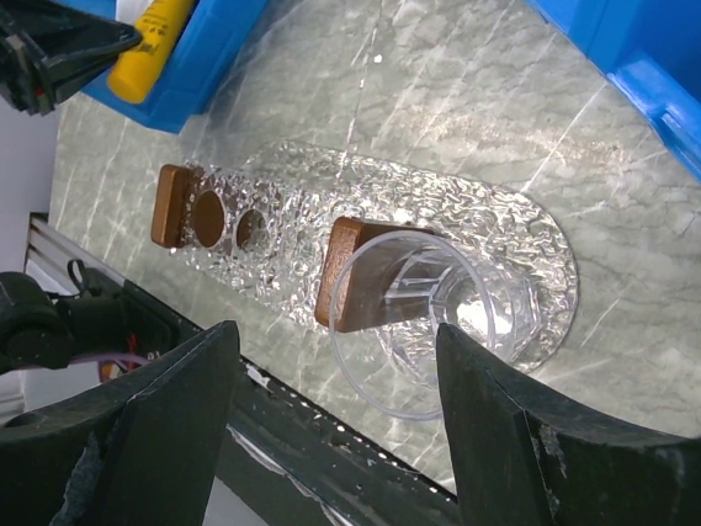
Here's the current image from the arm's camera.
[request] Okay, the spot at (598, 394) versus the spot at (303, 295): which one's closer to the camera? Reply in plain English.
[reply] The spot at (598, 394) is closer.
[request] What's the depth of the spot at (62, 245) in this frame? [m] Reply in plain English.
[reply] Approximately 0.649 m.
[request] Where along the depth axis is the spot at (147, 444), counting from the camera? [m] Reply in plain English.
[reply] Roughly 0.084 m from the viewpoint.
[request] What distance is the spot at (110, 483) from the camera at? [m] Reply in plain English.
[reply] It's 0.071 m away.
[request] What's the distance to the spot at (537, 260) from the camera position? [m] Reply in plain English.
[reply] Approximately 0.269 m.
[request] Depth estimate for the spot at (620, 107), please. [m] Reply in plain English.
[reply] Close to 0.244 m.
